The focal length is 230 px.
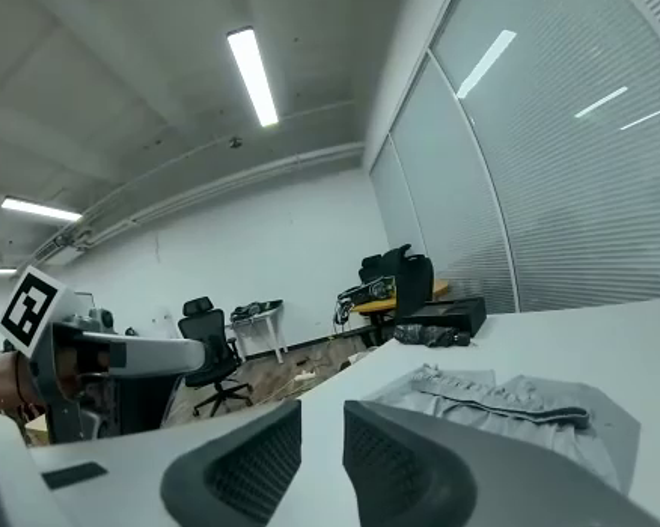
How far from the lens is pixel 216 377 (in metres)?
1.725

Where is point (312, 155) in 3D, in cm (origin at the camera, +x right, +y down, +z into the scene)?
(-23.4, -148.4, 299.5)

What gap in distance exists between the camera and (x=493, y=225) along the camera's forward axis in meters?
1.215

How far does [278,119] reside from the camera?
2.279m

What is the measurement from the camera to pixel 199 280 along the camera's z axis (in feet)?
10.756

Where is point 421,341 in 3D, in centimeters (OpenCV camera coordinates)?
(29.4, 24.6, 67.4)

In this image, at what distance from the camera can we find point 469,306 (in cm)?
67.8

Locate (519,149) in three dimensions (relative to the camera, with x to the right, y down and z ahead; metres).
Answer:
(0.927, -0.580, 0.884)

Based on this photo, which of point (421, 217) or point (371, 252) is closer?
point (421, 217)

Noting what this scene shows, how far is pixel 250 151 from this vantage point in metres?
3.333

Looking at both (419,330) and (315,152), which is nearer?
(419,330)

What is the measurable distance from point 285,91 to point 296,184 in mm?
1321

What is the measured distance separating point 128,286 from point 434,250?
470.8 centimetres

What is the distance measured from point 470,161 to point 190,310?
2.792 metres

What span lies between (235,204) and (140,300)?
92.88 inches

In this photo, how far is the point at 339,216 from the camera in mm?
3388

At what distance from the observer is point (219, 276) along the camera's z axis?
10.808 ft

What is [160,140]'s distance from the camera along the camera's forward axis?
2667mm

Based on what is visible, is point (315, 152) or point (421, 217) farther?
point (315, 152)

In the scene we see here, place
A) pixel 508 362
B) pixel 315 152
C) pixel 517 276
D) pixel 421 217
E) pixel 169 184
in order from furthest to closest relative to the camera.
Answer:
pixel 169 184 → pixel 315 152 → pixel 421 217 → pixel 517 276 → pixel 508 362

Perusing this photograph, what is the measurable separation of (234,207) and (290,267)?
1298 mm

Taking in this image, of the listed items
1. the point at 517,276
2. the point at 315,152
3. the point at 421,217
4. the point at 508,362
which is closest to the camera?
the point at 508,362

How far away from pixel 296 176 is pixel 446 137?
2441 mm
